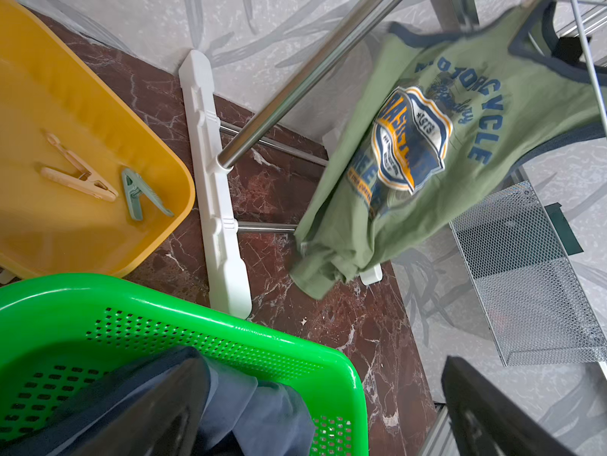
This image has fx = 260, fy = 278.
Q: What's the straight-line gap from fingertip to the yellow tray near (20, 79)?
A: 0.389 meters.
Q: Should the hand be moved left or right to match up with the green basket near (59, 292)?
A: Left.
Q: Question for the scene: gripper goes 0.04 meters ahead in its facing direction — is the green basket near (59, 292) still beyond it? Reply YES or NO.
A: YES.
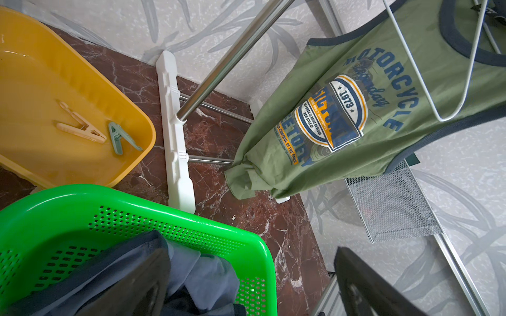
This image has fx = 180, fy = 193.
Q: What's the straight-line gap from fingertip to the yellow plastic tray near (41, 69)?
A: 0.420 meters.
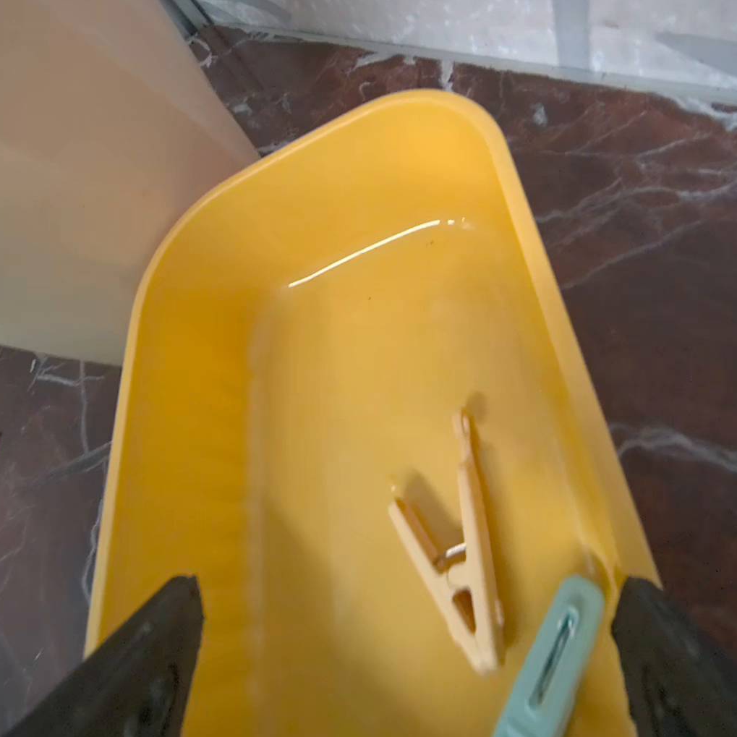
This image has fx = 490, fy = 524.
Q: What's the straight-line gap from fingertip to the yellow bin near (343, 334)?
A: 0.146 meters.
